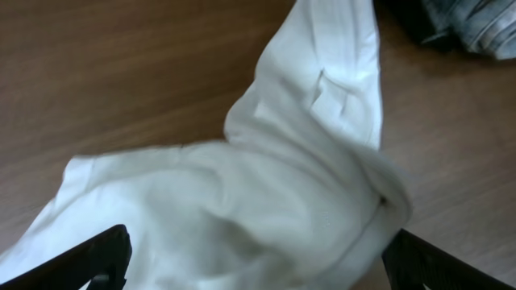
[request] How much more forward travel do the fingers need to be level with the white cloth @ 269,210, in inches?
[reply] 3.7 in.
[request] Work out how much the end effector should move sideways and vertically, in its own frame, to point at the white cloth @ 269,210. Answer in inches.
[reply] Right 0.4 in / down 2.7 in.
